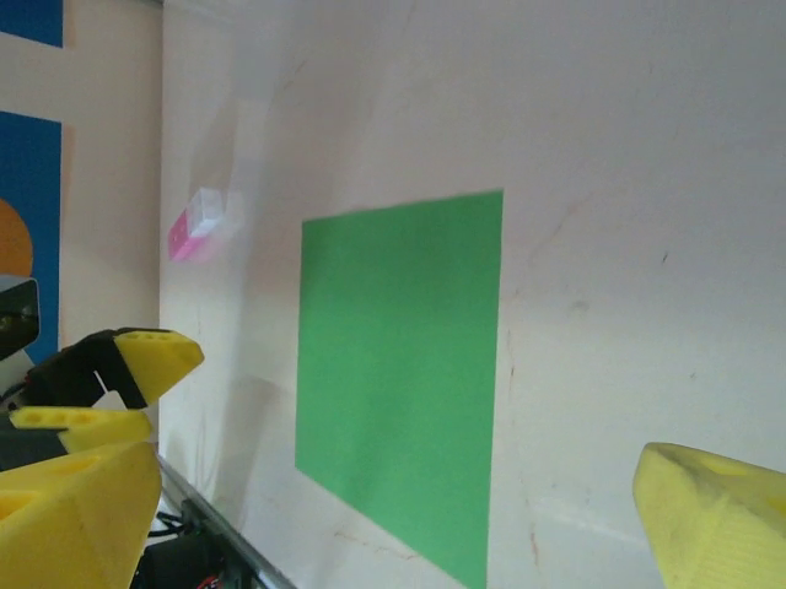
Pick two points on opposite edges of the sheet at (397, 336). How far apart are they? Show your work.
Real size ≈ 19.5 cm
Edges: (390, 532), (402, 205)
Size in the image = √((402 - 390)² + (532 - 205)²) = 327 px
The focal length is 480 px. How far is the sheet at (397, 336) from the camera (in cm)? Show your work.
Depth = focal length · real size / size in the image = 480 · 19.5 / 327 = 28.6 cm
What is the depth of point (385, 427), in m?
0.29
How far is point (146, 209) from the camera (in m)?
0.76
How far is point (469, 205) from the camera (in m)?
0.24
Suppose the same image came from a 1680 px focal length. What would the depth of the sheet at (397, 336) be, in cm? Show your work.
Depth = focal length · real size / size in the image = 1680 · 19.5 / 327 = 100.2 cm
